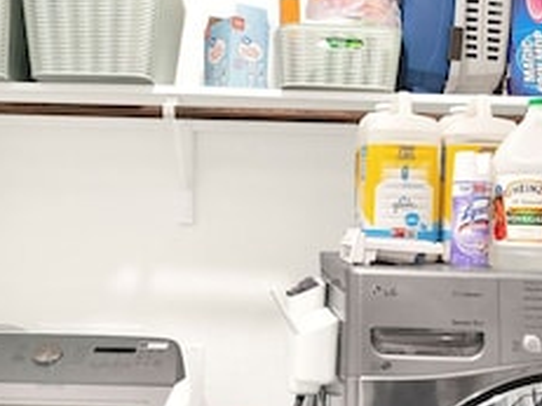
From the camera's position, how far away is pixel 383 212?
1.26 m

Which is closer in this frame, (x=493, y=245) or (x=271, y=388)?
(x=493, y=245)

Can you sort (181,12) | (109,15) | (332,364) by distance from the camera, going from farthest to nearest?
(181,12), (109,15), (332,364)

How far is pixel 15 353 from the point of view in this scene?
1563mm

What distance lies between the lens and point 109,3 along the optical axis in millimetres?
1458

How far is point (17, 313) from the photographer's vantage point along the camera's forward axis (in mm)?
1902

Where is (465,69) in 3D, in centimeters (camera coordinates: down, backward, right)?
(-32, -155, 47)

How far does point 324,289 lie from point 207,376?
0.69 m

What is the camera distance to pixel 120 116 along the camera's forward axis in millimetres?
1640

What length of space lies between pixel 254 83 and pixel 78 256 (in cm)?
77

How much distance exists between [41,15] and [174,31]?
36 centimetres

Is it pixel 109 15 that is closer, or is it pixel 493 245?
pixel 493 245

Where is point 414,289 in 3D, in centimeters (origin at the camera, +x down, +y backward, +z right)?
(15, -106, 24)

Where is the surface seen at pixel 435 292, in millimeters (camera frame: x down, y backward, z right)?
(155, -1060, 280)

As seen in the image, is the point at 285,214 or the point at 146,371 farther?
the point at 285,214

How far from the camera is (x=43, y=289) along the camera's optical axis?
1906 mm

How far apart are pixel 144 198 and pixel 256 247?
14.5 inches

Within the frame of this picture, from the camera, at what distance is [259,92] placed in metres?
1.53

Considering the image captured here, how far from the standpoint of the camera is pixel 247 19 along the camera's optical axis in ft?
5.31

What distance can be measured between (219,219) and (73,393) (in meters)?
0.68

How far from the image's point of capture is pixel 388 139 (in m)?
1.29

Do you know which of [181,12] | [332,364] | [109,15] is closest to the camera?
[332,364]

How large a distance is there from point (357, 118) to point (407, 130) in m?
0.36
